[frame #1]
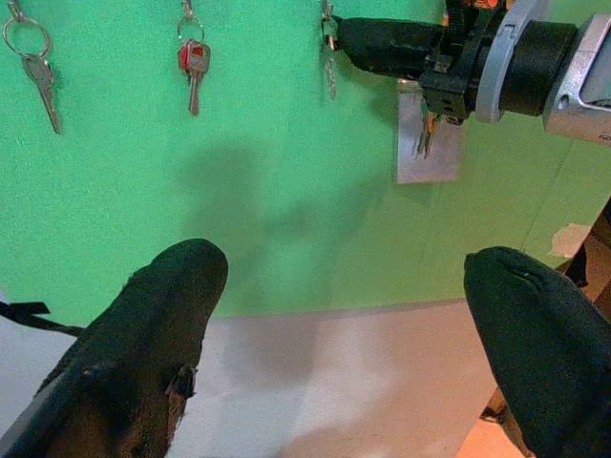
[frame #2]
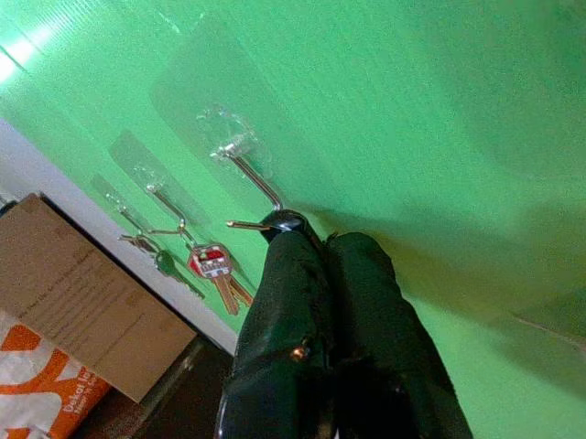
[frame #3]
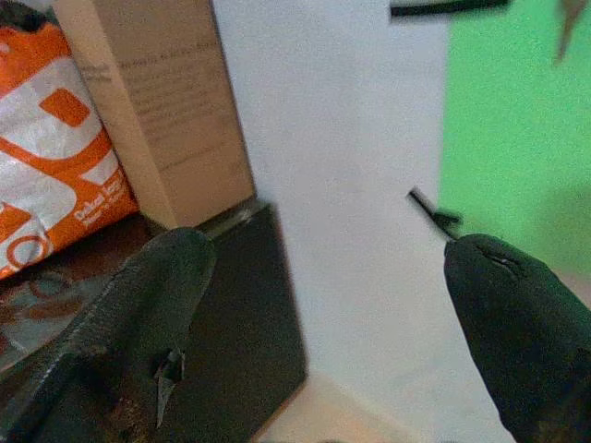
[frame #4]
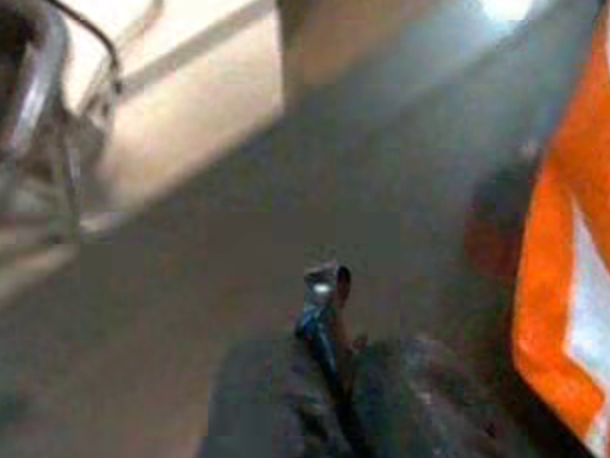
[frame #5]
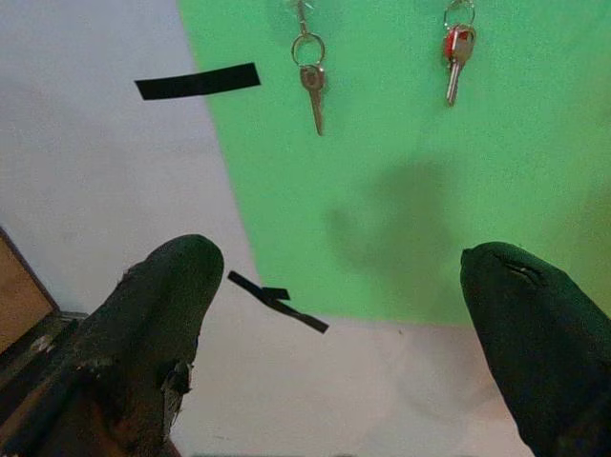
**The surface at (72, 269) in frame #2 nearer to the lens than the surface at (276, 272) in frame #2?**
no

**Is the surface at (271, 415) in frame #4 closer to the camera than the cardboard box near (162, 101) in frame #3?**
yes

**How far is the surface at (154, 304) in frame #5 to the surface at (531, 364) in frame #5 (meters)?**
around 0.069 m

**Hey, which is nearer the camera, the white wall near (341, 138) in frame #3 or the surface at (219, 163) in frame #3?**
the white wall near (341, 138) in frame #3

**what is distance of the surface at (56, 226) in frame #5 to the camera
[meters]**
around 0.447 m

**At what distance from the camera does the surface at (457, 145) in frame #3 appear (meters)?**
around 0.395 m

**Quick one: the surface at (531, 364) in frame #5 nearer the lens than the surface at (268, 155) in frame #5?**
yes

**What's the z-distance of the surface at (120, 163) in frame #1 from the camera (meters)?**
around 0.289 m

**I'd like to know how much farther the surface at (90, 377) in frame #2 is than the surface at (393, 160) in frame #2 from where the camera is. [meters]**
around 0.677 m

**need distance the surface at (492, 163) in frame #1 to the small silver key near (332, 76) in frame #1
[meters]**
around 0.175 m

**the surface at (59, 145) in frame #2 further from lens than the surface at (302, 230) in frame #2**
yes

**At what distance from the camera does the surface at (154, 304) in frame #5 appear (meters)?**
around 0.070 m

